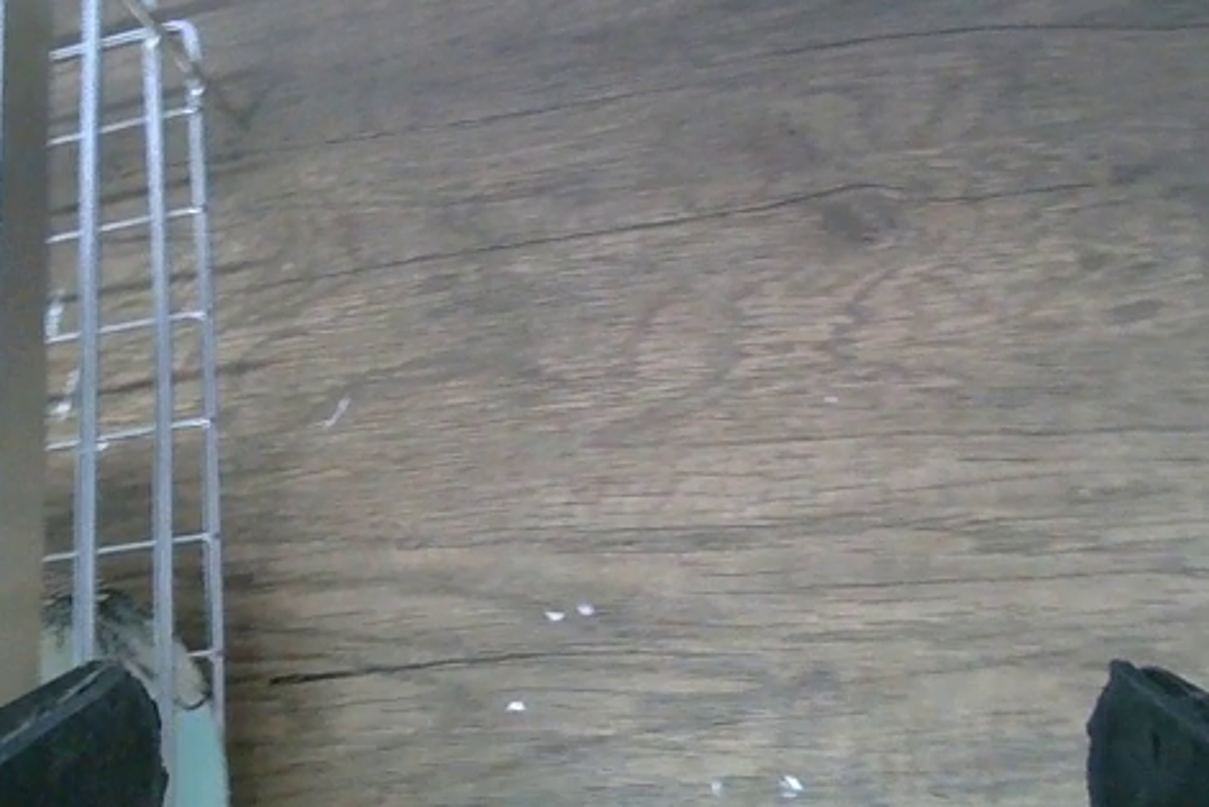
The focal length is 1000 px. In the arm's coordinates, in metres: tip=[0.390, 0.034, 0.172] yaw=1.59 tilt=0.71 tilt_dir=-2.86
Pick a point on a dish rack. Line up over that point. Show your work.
Dish rack: pixel (6, 390)
Spot straight below the gripper: (759, 659)
Gap right in the image ≈ -0.120 m
Gap up in the image ≈ 0.047 m
Image right, in the arm's axes = (cos(yaw), sin(yaw)) = (cos(1.59), sin(1.59)) = (-0.019, 1.000)
Image up, in the arm's axes = (-sin(yaw), cos(yaw)) = (-1.000, -0.019)
Move = gap right × image right + gap up × image up = -0.120 × (-0.019, 1.000) + 0.047 × (-1.000, -0.019) = (-0.045, -0.121) m
Target = tip + move = (0.390, 0.034) + (-0.045, -0.121) = (0.345, -0.087) m
Distance to move = √((-0.045)² + (-0.121)²) = 0.129 m
Already lined up (within 0.02 m)? 0.129 ≥ 0.02, so no
